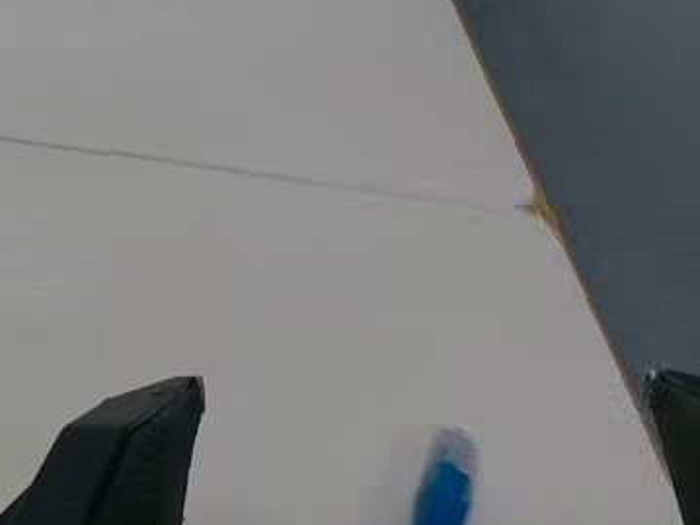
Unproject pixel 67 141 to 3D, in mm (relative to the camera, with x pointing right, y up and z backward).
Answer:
(-97, 41, -270)

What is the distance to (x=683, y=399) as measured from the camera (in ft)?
0.302

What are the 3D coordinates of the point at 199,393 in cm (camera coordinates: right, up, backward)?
(-2.0, -1.7, -10.1)

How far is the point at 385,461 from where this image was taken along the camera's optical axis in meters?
0.203

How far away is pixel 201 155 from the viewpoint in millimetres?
288

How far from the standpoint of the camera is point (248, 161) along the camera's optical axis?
0.296m

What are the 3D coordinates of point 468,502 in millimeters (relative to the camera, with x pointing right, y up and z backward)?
(32, -64, -201)

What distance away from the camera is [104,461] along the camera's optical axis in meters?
0.071

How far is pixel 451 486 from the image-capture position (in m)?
0.201

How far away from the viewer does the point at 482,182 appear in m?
0.339

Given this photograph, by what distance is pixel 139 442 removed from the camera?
0.251 ft

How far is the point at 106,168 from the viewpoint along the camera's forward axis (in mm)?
265
